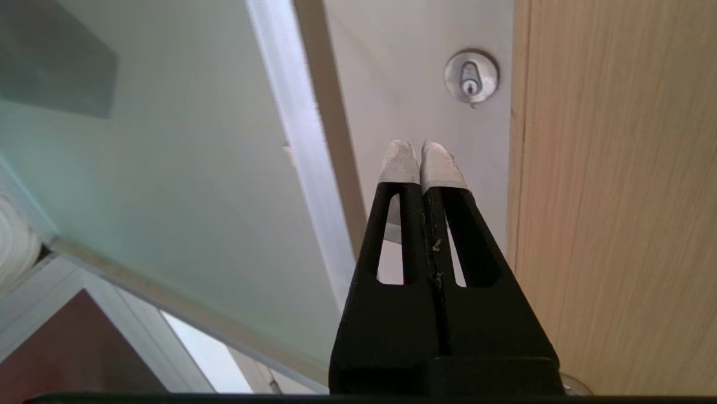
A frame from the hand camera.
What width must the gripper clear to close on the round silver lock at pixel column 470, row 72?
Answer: 4.5 centimetres
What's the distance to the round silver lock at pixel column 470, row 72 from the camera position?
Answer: 34.7 centimetres
